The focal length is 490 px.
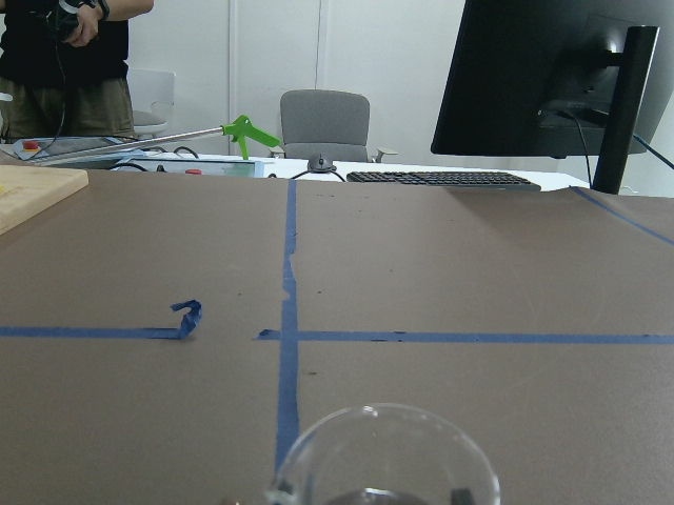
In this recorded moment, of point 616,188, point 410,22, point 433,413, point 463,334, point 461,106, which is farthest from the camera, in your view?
point 410,22

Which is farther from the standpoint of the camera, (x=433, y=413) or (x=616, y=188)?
(x=616, y=188)

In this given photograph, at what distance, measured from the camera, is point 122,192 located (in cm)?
54.1

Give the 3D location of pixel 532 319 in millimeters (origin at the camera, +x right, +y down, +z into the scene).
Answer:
(132, 47, 330)

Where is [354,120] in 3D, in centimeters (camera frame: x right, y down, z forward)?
(7.8, -63.4, 236.4)

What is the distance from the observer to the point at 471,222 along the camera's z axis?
0.532m

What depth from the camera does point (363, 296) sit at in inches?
13.57

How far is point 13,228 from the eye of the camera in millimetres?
414

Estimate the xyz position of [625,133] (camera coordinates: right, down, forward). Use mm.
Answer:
(433, -178, 733)

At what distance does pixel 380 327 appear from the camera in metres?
0.305

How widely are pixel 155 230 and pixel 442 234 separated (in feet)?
0.895

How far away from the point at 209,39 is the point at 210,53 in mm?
60

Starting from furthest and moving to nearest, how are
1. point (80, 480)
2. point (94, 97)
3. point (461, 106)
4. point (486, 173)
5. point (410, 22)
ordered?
point (410, 22) > point (94, 97) > point (486, 173) > point (461, 106) > point (80, 480)

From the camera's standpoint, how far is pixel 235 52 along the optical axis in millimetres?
2336

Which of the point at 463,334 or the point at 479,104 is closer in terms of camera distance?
the point at 463,334

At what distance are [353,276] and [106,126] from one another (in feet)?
4.793

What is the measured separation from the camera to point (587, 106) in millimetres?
792

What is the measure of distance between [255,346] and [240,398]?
1.76 inches

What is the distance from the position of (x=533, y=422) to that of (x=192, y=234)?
0.317 meters

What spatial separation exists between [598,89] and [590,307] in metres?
0.577

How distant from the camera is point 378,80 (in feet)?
8.083

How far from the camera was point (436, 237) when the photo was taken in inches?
18.82
